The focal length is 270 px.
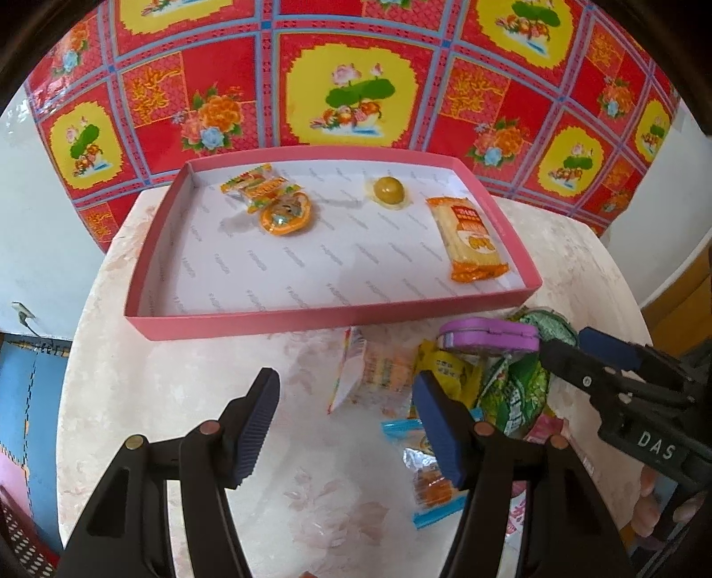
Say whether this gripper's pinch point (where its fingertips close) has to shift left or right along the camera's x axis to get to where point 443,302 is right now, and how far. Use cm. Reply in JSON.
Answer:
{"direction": "right", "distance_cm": 5.7}

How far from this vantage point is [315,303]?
0.566 ft

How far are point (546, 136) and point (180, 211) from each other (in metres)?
0.39

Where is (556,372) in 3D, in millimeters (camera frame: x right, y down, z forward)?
(117, 39, 115)

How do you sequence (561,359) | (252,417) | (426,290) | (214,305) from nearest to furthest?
(252,417)
(561,359)
(214,305)
(426,290)

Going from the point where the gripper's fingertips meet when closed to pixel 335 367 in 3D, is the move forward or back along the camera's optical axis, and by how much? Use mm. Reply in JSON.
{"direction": "forward", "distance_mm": 23}

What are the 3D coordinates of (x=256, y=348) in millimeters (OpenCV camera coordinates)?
(-53, 27, 154)

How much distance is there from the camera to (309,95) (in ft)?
0.60

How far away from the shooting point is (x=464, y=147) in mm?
235

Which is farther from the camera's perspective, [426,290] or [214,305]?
[426,290]

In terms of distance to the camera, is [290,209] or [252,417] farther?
[290,209]

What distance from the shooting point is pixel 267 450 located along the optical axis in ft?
0.41

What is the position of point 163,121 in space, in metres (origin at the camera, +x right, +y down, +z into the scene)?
(-0.170, -0.171, 0.170)

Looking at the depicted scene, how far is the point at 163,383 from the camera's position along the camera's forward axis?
133 millimetres

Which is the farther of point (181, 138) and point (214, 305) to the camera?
point (181, 138)

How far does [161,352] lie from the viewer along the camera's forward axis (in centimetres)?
14.3

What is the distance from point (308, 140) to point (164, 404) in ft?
0.81

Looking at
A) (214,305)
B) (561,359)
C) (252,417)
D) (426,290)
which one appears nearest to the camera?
(252,417)

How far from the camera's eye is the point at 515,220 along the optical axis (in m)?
0.26

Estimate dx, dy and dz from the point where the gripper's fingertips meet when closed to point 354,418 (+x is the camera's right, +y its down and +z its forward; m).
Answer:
(0.005, 0.028, 0.008)

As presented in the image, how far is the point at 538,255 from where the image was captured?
0.766 feet

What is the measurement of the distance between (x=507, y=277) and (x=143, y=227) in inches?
12.73

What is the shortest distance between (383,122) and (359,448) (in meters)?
0.26

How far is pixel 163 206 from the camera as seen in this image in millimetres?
171

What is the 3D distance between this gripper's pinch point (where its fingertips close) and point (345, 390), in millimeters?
10

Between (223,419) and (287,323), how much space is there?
0.247ft

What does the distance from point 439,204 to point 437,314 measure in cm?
11.0
